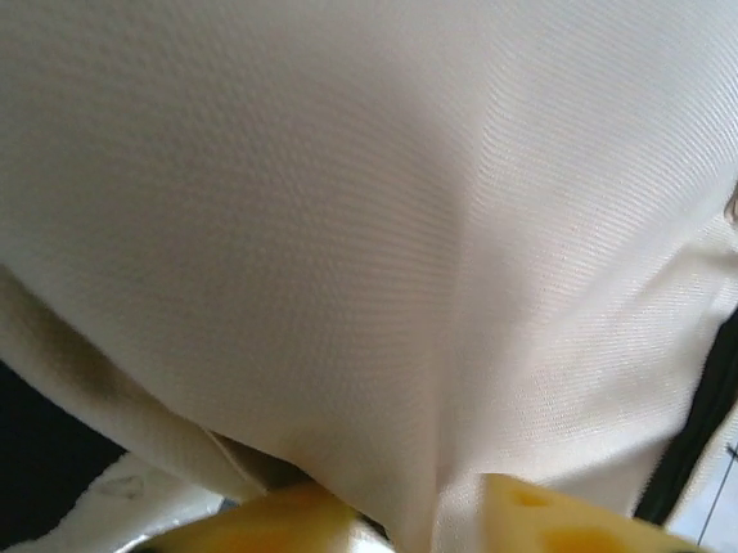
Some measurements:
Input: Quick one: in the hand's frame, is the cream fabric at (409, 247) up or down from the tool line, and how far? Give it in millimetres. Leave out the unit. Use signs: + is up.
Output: 45
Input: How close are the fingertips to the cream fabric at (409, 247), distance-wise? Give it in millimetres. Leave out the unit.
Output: 46
